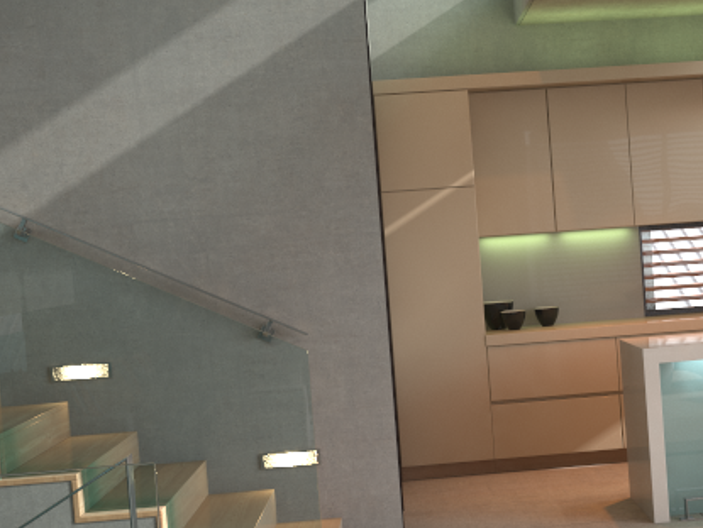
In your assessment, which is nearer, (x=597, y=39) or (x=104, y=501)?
(x=104, y=501)

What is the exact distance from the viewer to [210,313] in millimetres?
6237

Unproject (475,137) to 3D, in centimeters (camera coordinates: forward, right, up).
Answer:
(978, 81, 83)

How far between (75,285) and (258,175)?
1.55m

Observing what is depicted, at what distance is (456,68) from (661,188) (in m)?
1.62

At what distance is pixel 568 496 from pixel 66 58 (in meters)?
3.65

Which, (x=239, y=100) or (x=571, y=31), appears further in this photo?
(x=571, y=31)

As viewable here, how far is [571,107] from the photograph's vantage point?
976cm

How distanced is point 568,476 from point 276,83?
3.28 metres

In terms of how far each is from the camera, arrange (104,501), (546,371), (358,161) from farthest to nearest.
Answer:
(546,371), (358,161), (104,501)

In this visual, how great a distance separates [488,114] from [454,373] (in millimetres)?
1710

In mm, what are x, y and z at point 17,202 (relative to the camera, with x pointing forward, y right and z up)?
(7590, -1617, 300)

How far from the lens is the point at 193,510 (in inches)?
246

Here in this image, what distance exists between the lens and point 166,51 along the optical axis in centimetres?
756

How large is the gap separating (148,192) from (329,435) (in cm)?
150

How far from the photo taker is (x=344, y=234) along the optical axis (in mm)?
7546

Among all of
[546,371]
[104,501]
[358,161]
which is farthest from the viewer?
[546,371]

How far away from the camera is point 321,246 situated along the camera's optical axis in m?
7.55

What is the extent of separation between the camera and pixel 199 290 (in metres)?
7.45

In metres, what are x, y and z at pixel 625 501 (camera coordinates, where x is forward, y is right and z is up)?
(8.19, 1.52, -1.32)

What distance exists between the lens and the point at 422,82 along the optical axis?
9560 millimetres

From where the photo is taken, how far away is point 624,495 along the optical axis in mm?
8405
